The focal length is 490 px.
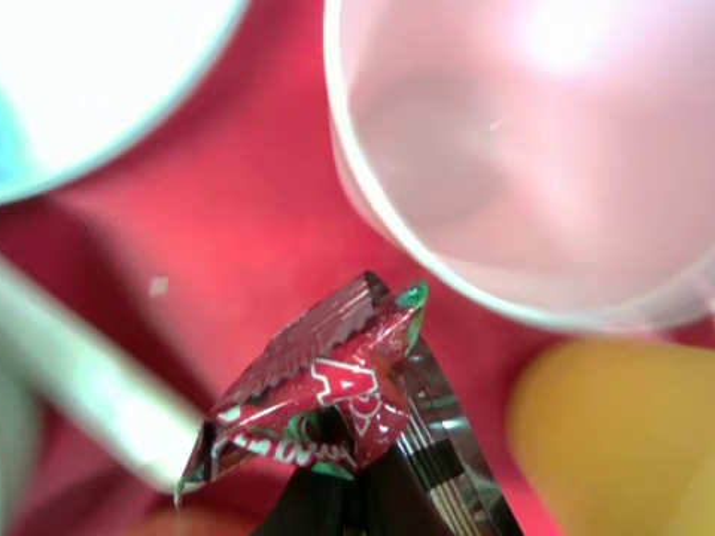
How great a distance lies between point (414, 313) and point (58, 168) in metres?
0.11

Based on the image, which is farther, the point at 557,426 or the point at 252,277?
the point at 252,277

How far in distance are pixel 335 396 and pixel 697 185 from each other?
0.15 meters

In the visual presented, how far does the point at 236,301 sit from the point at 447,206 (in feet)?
0.23

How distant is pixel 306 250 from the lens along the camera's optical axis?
0.477 ft

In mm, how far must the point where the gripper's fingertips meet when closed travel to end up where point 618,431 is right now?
55

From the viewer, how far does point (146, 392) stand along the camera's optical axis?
0.14 meters

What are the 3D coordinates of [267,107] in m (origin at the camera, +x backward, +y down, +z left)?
(-0.140, -0.046, 0.026)

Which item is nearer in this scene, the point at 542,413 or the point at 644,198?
the point at 542,413

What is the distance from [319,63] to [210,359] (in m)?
0.09

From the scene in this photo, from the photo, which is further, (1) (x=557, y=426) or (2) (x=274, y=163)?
(2) (x=274, y=163)

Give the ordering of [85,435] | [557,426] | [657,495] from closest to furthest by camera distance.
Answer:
[657,495] → [557,426] → [85,435]

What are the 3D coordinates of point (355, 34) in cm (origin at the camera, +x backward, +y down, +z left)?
(-14.1, -6.8, 0.1)

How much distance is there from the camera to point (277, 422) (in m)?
0.07

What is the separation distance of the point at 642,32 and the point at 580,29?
0.02 meters

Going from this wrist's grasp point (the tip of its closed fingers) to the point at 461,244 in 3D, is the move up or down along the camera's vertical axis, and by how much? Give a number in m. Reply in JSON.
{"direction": "up", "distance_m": 0.041}

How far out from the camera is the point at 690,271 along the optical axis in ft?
0.53

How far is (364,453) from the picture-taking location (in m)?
0.07

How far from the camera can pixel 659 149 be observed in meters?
0.16

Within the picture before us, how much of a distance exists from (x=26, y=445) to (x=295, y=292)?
8.8 centimetres

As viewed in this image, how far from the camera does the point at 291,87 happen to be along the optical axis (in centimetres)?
14.1

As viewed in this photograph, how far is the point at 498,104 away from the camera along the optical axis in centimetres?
14.9

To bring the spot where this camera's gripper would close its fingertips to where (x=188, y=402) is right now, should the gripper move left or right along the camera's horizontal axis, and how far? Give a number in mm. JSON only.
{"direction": "left", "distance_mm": 50}

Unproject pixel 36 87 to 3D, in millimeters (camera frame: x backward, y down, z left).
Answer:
(-129, -49, 86)

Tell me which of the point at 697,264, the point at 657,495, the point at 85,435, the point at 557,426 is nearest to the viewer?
the point at 657,495

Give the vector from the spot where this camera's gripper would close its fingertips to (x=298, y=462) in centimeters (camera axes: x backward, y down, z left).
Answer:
(2.2, -0.4, 0.8)

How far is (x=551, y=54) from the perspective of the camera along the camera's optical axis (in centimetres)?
15.0
